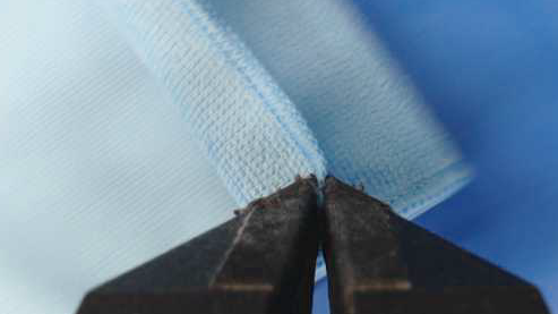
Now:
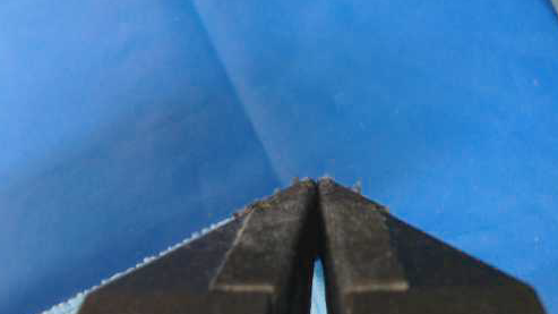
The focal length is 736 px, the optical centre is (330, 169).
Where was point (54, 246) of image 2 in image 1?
out of view
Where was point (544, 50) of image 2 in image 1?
out of view
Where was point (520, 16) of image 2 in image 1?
out of view
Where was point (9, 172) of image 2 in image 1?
out of view
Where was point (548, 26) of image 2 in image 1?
out of view
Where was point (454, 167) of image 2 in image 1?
out of view
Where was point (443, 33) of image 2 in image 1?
out of view
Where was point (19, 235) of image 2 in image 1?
out of view
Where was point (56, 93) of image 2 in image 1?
out of view
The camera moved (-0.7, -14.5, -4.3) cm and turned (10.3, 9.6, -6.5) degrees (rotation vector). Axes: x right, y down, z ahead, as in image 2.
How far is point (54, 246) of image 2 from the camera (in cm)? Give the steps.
Match in image 1: out of view, so can't triangulate
Depth by eye: about 30.6 cm
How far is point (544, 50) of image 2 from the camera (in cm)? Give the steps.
Match in image 1: out of view, so can't triangulate
Depth by eye: about 34.6 cm
